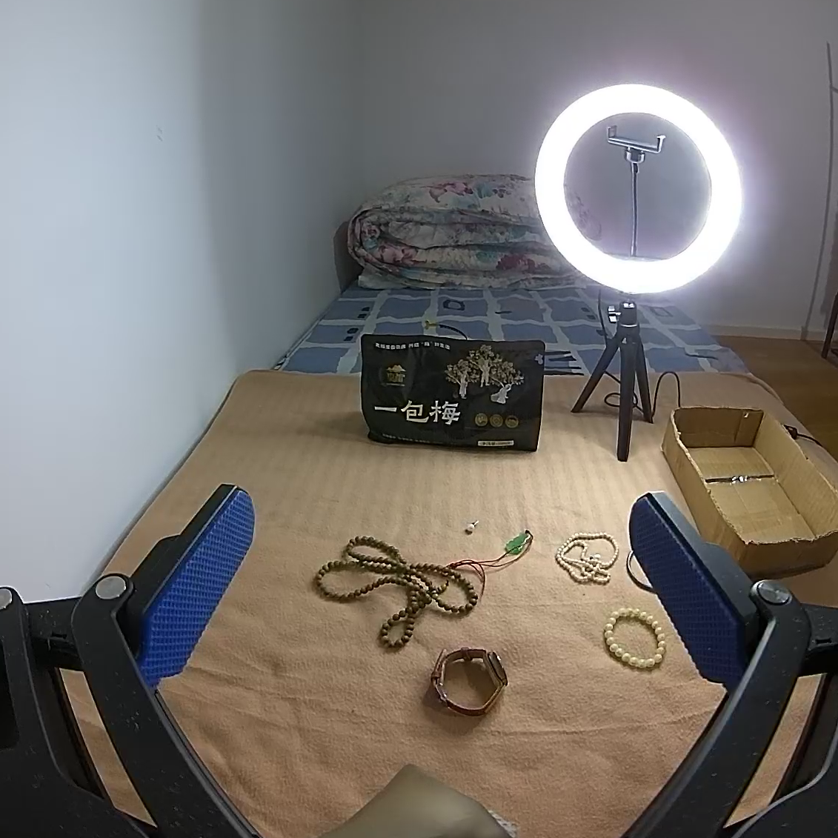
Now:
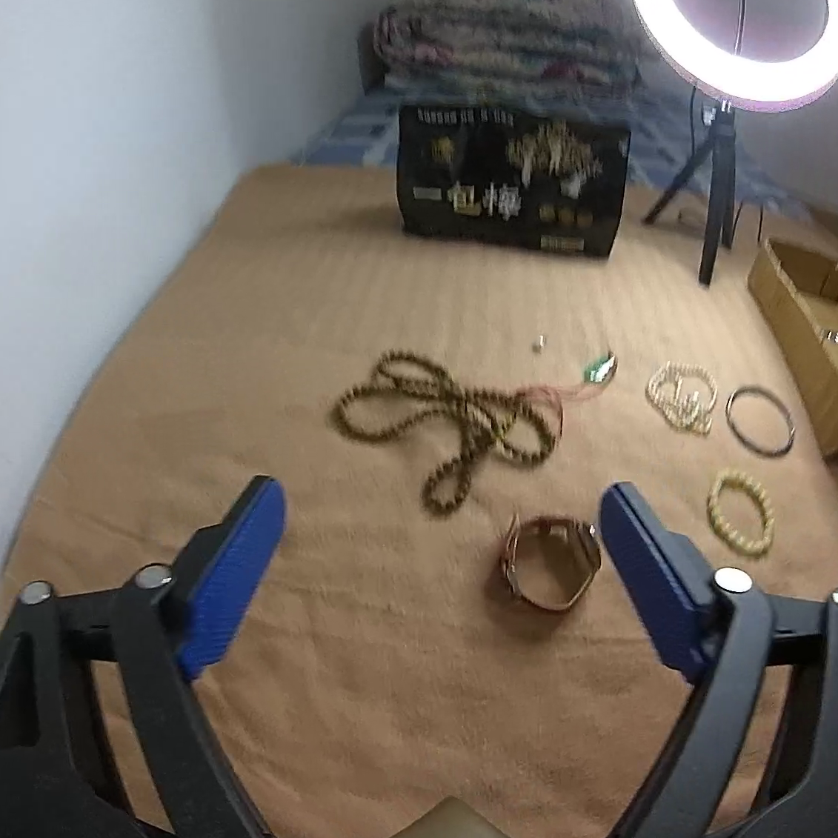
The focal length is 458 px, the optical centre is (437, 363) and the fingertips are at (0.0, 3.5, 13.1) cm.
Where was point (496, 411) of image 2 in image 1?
[433, 579]
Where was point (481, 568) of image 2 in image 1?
[420, 686]
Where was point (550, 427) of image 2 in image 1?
[475, 589]
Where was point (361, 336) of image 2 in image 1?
[334, 525]
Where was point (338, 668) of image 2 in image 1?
[316, 751]
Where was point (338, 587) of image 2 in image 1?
[317, 697]
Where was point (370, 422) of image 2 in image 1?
[341, 588]
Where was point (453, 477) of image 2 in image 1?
[400, 625]
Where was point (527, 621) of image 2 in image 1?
[455, 720]
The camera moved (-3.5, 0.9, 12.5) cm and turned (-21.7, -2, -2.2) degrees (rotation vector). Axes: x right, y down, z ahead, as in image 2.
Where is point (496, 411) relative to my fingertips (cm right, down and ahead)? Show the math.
Match in image 1: (433, 579)
Lens distortion: significant, but it mostly cancels in the depth
Without the rotation = (433, 579) rotated by (21.7, 2, 2.2) degrees = (444, 391)
Disparity in x = 444 - 496 = -52 px
Pixels from centre = 444 - 437 = 7 px
Depth = (focal length · move right - pixels from centre · move ahead) / disparity = (458 · (-3.5) - 7 · 12.5) / (-52) = (-1603 - 87.5) / (-52) = -1690.5 / (-52) = 32.5 cm
Right of the camera = (x - centre x) · depth / focal length = (496 - 437) · 32.5 / 458 = 4.2 cm
Down from the camera = (y - centre y) · depth / focal length = (411 - 363) · 32.5 / 458 = 3.4 cm
Offset = (right, down, depth) - fingertips = (4.2, 3.4, 32.5) - (0.0, 3.5, 13.1) = (4.2, -0.1, 19.4) cm
If I closed now, would that point be between the fingertips? no
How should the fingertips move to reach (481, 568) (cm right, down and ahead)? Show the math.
Match in image 1: (420, 686)
Lens distortion: too large to triangulate
Estimated depth ≈ 24.5 cm
Right of the camera ≈ 2.5 cm
Down from the camera ≈ 11.9 cm
Offset = (right, down, depth) - fingertips = (2.5, 11.9, 24.5) - (0.0, 3.5, 13.1) = (2.5, 8.4, 11.4) cm
If I closed now, would that point be between the fingertips? no
